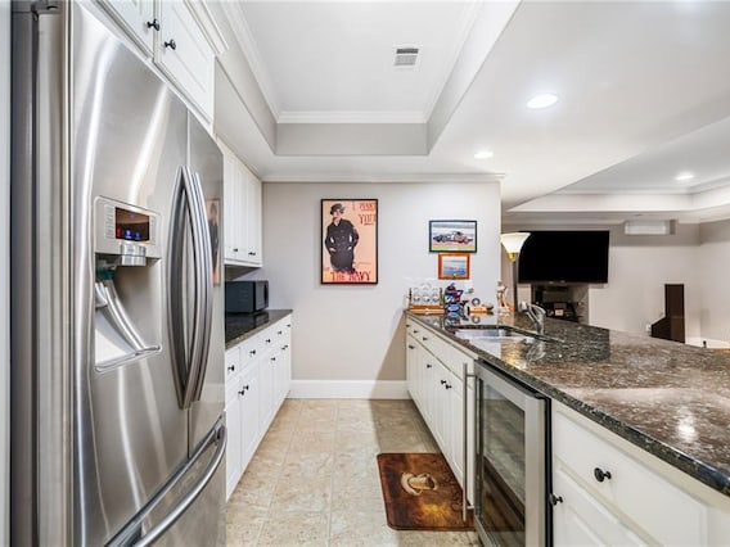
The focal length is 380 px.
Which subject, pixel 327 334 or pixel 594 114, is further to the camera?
pixel 327 334

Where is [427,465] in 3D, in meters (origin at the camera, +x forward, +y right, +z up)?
(2.53, 0.41, -1.27)

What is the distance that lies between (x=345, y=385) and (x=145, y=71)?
3531 mm

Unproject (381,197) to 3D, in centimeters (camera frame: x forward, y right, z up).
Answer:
(405, 17, 81)

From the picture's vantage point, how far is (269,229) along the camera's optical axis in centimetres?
401

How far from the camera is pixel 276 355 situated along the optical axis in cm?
320

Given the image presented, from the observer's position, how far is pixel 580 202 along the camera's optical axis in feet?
19.0

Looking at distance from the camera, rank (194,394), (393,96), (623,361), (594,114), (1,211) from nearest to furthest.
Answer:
1. (1,211)
2. (194,394)
3. (623,361)
4. (594,114)
5. (393,96)

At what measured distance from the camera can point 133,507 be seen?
2.76 ft

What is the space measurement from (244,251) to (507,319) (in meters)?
2.28

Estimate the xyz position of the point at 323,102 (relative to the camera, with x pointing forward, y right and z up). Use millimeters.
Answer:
(3050, -340, 1381)

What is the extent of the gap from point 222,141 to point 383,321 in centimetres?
232

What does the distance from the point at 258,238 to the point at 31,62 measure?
3176mm

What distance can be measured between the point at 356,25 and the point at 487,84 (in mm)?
797

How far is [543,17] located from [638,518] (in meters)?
1.72

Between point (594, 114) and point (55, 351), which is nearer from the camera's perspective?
point (55, 351)

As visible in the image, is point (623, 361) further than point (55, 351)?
Yes

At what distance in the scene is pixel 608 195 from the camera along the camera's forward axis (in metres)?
5.81

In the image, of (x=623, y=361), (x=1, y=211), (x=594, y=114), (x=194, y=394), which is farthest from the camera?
(x=594, y=114)

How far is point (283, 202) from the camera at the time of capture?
13.2 ft

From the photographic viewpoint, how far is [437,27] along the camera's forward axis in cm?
216

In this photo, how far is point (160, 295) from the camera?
957 millimetres

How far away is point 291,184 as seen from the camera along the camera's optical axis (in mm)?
4023
